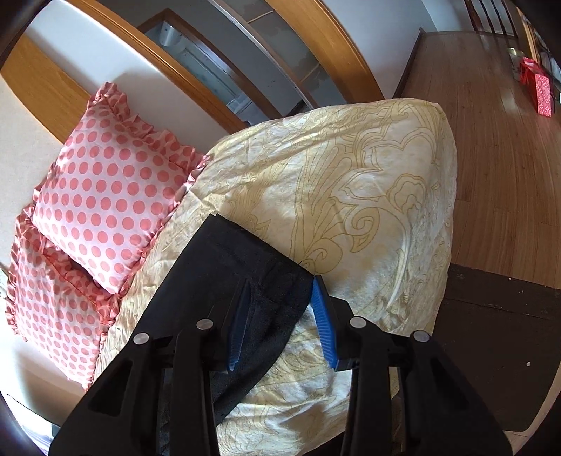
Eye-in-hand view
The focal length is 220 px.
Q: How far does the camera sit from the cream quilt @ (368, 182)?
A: 144 millimetres
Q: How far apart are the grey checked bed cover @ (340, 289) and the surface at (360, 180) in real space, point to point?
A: Grey checked bed cover not found
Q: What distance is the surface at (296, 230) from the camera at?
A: 163 millimetres
